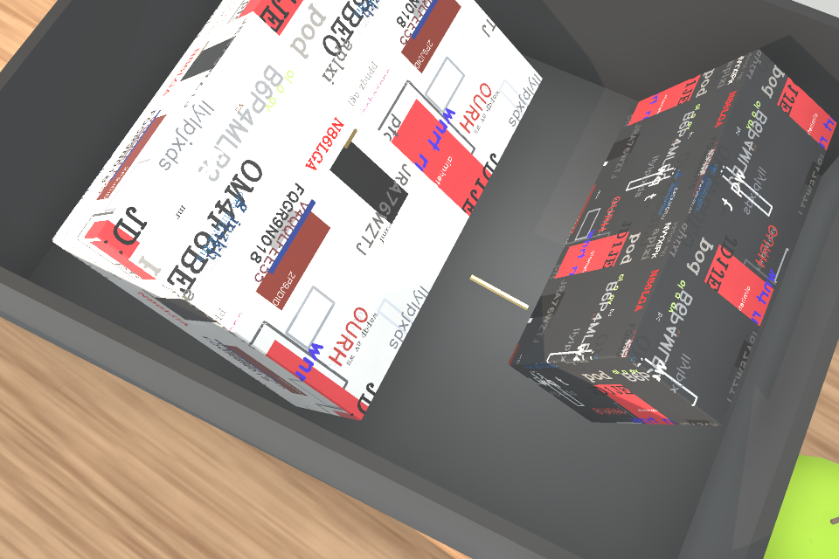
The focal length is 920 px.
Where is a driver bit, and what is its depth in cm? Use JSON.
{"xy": [499, 292], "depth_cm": 52.1}
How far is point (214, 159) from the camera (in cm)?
40.2
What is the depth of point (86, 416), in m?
0.500
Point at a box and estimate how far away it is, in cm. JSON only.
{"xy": [678, 249], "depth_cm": 41.3}
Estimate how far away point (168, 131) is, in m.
0.391
